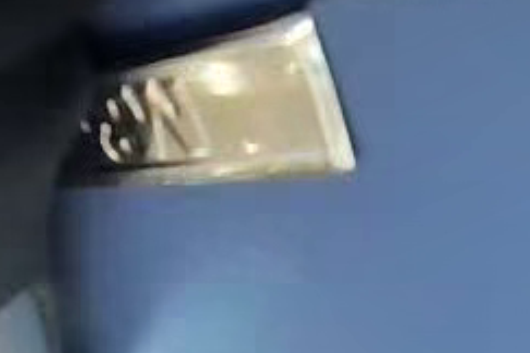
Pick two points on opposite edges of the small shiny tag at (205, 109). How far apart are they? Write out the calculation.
True size: about 1.3 cm
Edges: (201, 49), (210, 181)
Size in pixels = sqrt((210 - 201)^2 + (181 - 49)^2) = 132 px
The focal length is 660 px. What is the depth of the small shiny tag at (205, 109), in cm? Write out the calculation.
Depth = focal length * true size / size in pixels = 660 * 1.3 / 132 = 6.5 cm
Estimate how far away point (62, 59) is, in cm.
6.2
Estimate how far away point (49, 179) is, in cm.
7.0
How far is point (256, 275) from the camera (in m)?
0.07
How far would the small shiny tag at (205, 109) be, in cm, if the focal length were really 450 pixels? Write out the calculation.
Depth = focal length * true size / size in pixels = 450 * 1.3 / 132 = 4.4 cm
